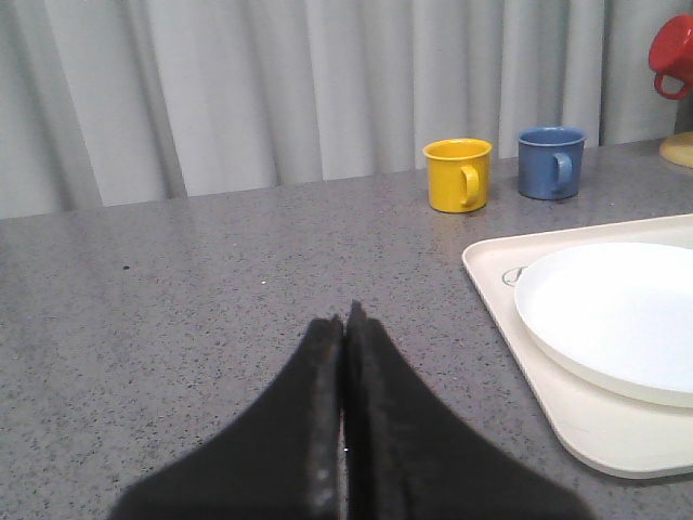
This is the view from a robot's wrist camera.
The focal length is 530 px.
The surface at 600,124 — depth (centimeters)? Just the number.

76.7

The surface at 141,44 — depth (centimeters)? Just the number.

68.7

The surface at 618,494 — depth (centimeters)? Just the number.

26.6

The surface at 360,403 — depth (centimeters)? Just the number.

8.8

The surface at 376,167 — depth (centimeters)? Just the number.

77.0

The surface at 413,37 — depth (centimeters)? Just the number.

69.5

